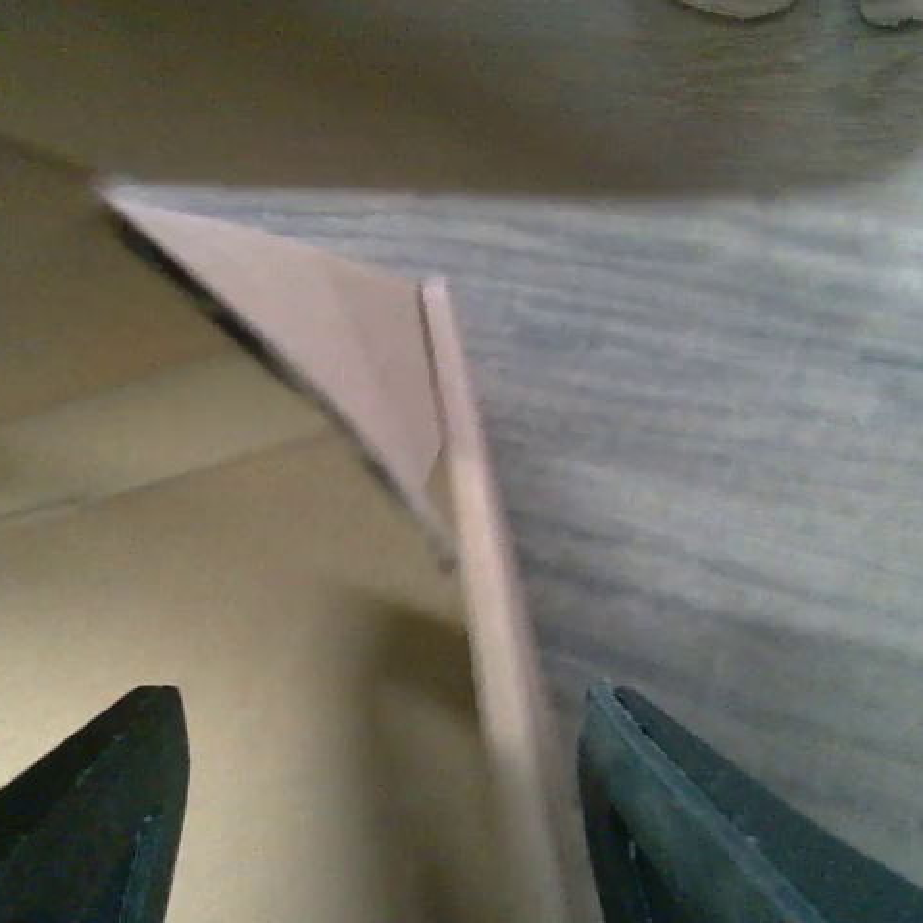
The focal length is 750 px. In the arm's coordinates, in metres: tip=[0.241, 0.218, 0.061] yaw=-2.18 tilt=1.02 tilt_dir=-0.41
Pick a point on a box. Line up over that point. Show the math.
Box: at (112, 443)
Spot straight below the gripper: (464, 785)
Offset right in the image ≈ -0.078 m
Offset up in the image ≈ 0.077 m
Image right, in the arm's axes = (cos(yaw), sin(yaw)) = (cos(-2.18), sin(-2.18)) = (-0.572, -0.820)
Image up, in the arm's axes = (-sin(yaw), cos(yaw)) = (0.820, -0.572)
Move = offset right × image right + offset up × image up = -0.078 × (-0.572, -0.820) + 0.077 × (0.820, -0.572) = (0.108, 0.020) m
New position = tip + move = (0.241, 0.218) + (0.108, 0.020) = (0.349, 0.238) m
Distance to move = √(0.108² + 0.020²) = 0.110 m
Lined up before the move (within 0.02 m)? 0.110 ≥ 0.02, so no
